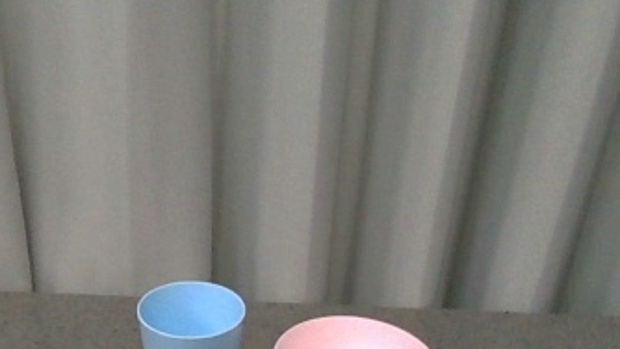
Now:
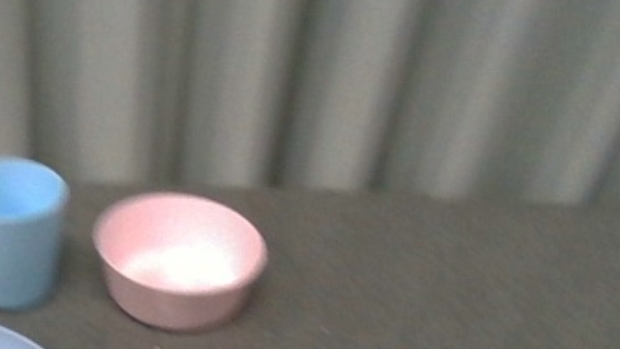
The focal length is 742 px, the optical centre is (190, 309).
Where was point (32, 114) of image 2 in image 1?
[215, 238]
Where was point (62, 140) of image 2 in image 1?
[241, 263]
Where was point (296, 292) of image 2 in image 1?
out of view
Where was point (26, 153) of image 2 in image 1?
[209, 275]
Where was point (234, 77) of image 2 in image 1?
[409, 202]
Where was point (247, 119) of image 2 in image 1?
[422, 243]
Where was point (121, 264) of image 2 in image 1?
out of view
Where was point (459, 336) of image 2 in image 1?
out of view
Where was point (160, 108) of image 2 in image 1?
[335, 232]
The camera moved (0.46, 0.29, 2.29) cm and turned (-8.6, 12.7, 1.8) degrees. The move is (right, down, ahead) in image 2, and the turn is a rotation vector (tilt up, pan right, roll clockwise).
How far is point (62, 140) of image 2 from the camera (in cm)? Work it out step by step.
Match in image 1: (241, 263)
Lens distortion: small
With the camera's turn undone = (241, 263) rotated by (8.6, -12.7, -1.8) degrees = (71, 149)
Parallax in x = 71 - 62 = 9 px, too small to triangulate
Estimated depth ≈ 66.8 cm
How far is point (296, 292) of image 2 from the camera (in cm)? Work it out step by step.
Match in image 1: out of view, so can't triangulate
Estimated depth ≈ 57.0 cm
